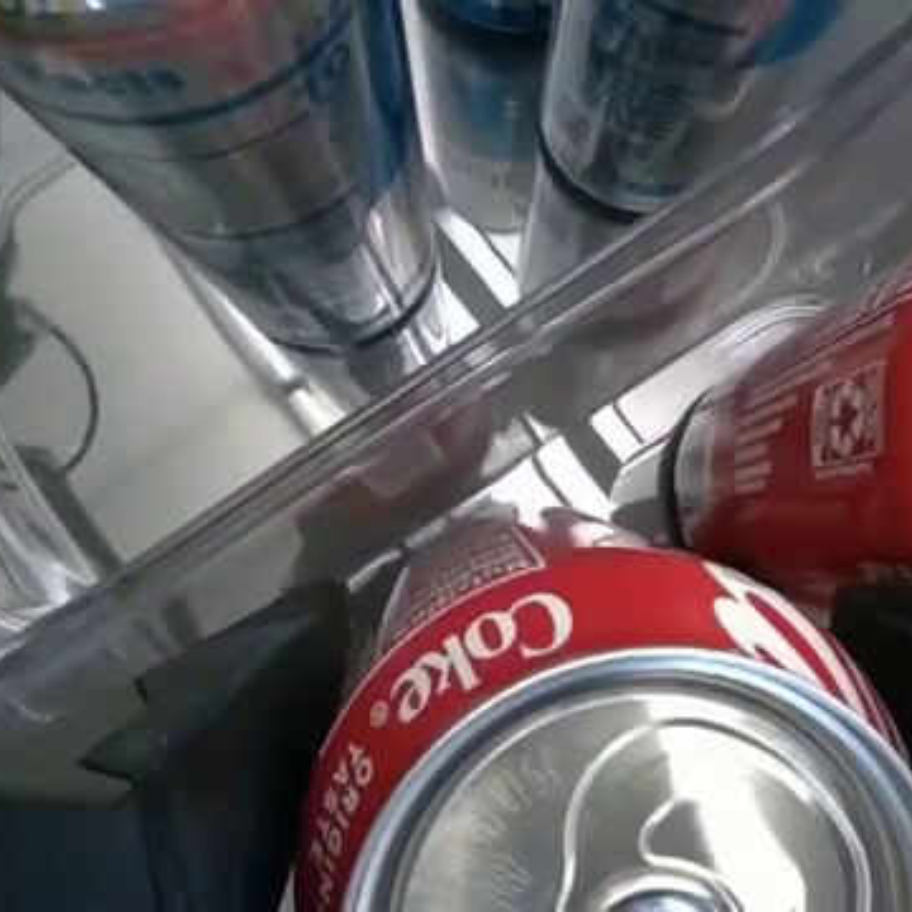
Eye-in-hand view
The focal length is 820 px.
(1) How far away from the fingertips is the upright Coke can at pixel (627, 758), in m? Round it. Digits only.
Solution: 0.04
